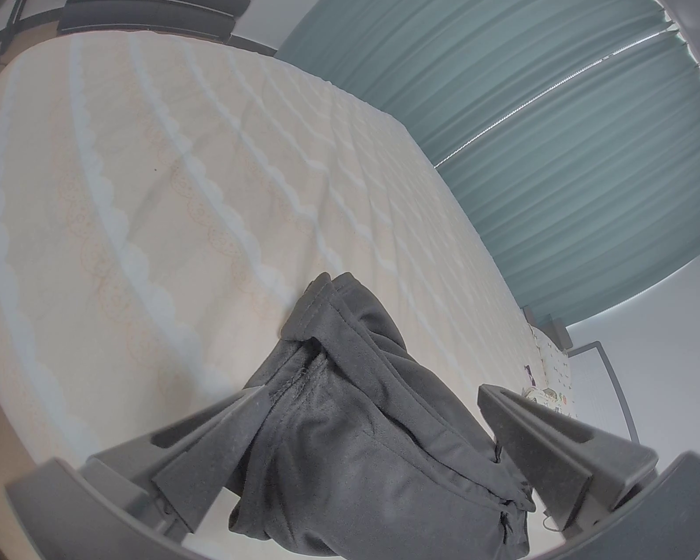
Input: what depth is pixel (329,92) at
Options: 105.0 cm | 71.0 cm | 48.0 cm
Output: 48.0 cm
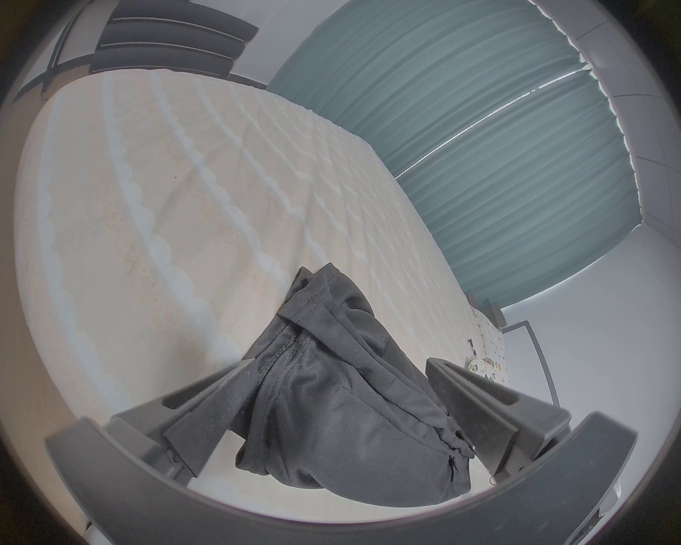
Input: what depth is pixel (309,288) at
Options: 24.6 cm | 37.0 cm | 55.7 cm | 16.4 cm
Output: 16.4 cm
